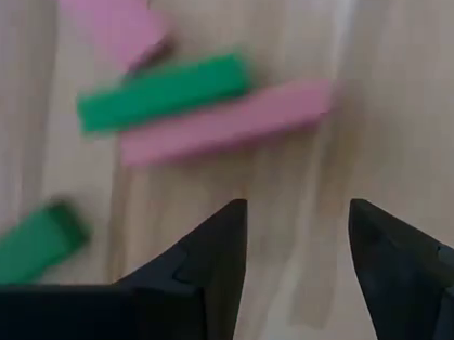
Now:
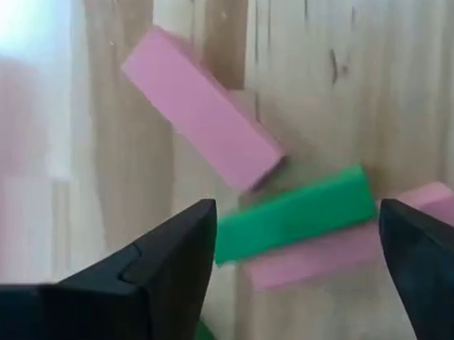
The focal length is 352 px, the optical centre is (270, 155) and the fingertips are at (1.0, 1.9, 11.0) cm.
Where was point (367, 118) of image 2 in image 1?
[259, 10]
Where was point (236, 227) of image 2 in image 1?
[116, 103]
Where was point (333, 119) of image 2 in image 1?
[225, 8]
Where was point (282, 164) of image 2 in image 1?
[169, 45]
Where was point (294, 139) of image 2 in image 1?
[185, 22]
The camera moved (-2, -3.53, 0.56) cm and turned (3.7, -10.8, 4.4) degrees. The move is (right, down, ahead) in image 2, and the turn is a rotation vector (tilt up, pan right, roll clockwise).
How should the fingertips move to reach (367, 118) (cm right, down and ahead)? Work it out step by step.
Same point in image 1: (259, 10)
Lens distortion: small
Without the rotation = (259, 10) rotated by (-3.7, 10.8, -4.4) degrees = (315, 34)
Disparity in y = 34 - 118 = -84 px
Pixels from centre = 34 - 155 = -121 px
Depth = (focal length × move down - pixels from centre × move ahead) / disparity = (352 × (-3.53) - (-121) × 0.56) / (-84) = (-1242.56 - (-67.76)) / (-84) = -1174.8 / (-84) = 14.0 cm
Right of the camera = (x - centre x) × depth / focal length = (367 - 270) × 14.0 / 352 = 3.9 cm
Down from the camera = (y - centre y) × depth / focal length = (118 - 155) × 14.0 / 352 = -1.5 cm
Offset = (right, down, depth) - fingertips = (3.9, -1.5, 14.0) - (1.0, 1.9, 11.0) = (2.9, -3.4, 3.0) cm
Between the fingers? no
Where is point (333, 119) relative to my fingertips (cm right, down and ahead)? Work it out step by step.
Same point in image 1: (225, 8)
Lens distortion: small
Without the rotation = (225, 8) rotated by (-3.7, 10.8, -4.4) degrees = (282, 36)
Disparity in y = 36 - 119 = -83 px
Pixels from centre = 36 - 155 = -119 px
Depth = (focal length × move down - pixels from centre × move ahead) / disparity = (352 × (-3.53) - (-119) × 0.56) / (-83) = (-1242.56 - (-66.64)) / (-83) = -1175.92 / (-83) = 14.2 cm
Right of the camera = (x - centre x) × depth / focal length = (333 - 270) × 14.2 / 352 = 2.5 cm
Down from the camera = (y - centre y) × depth / focal length = (119 - 155) × 14.2 / 352 = -1.5 cm
Offset = (right, down, depth) - fingertips = (2.5, -1.5, 14.2) - (1.0, 1.9, 11.0) = (1.5, -3.4, 3.2) cm
Between the fingers? no
